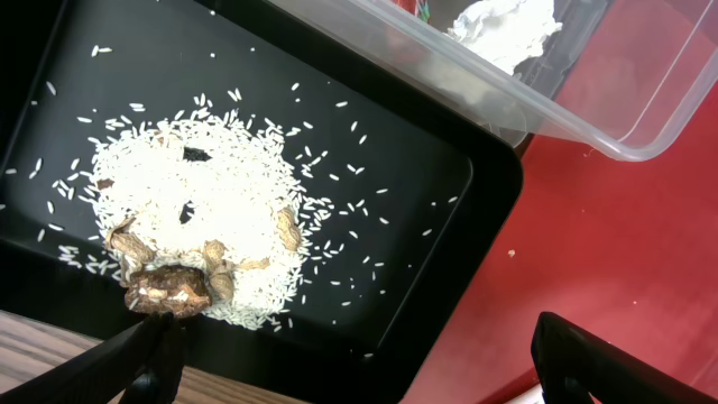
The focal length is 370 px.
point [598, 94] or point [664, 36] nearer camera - point [664, 36]
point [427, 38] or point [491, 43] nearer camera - point [427, 38]
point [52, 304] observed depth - 18.5cm
